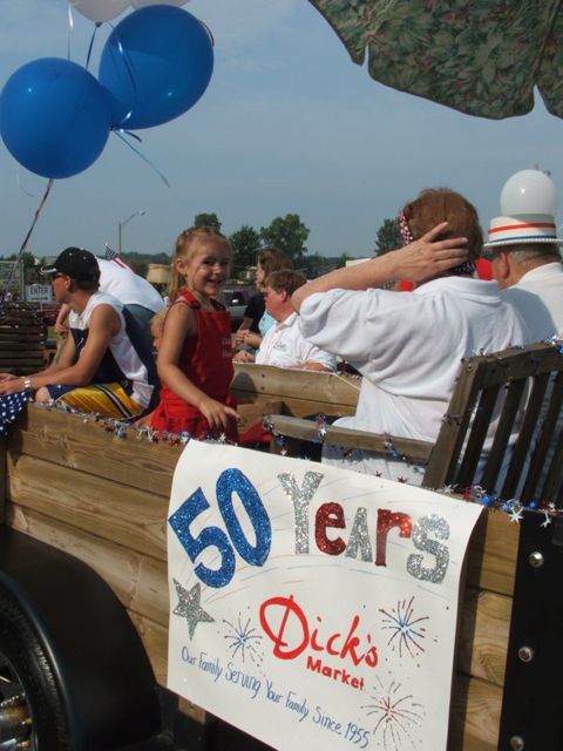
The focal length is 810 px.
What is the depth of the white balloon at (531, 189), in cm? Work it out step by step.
Opposite edges: (500, 195), (556, 194)
True size ≈ 20.9 cm
Apparent size = √((556 - 500)² + (195 - 194)²) = 56 px
Distance from the camera = focal length · true size / apparent size = 810 · 20.9 / 56 = 302.3 cm
